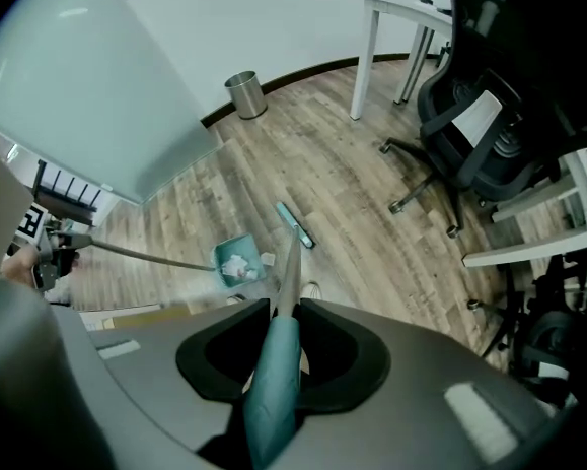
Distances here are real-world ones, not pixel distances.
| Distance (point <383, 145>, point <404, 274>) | 27.6 inches |
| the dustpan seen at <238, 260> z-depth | 29.2 inches |
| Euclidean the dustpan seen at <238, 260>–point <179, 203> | 24.3 inches |
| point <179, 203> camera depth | 34.5 inches |
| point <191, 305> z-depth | 28.9 inches |
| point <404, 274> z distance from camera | 25.3 inches |
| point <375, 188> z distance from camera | 28.9 inches |
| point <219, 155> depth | 35.8 inches |
